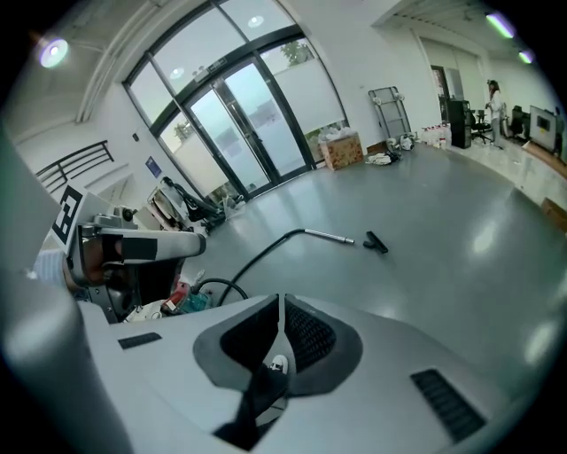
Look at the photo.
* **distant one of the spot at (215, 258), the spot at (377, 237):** the spot at (215, 258)
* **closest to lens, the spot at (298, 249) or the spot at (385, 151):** the spot at (298, 249)
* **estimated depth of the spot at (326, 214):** 1.39 meters
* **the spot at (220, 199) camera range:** 2.97 meters
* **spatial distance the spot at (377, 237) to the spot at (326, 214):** 0.60 meters
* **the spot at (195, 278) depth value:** 1.64 meters
